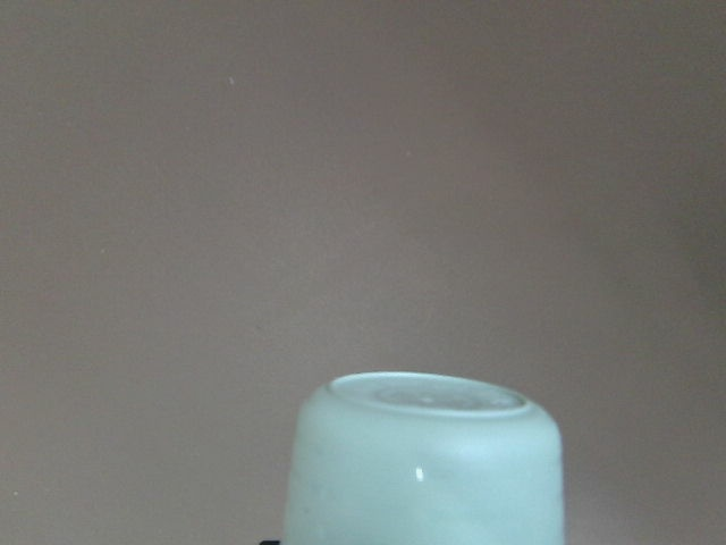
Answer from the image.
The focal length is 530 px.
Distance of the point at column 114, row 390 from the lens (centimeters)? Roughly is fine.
about 33 centimetres
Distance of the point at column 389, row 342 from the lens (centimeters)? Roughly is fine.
about 27 centimetres
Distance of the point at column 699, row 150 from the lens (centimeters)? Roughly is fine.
about 18 centimetres
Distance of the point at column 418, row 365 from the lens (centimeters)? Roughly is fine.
about 28 centimetres
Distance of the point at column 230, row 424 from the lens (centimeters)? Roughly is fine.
about 34 centimetres
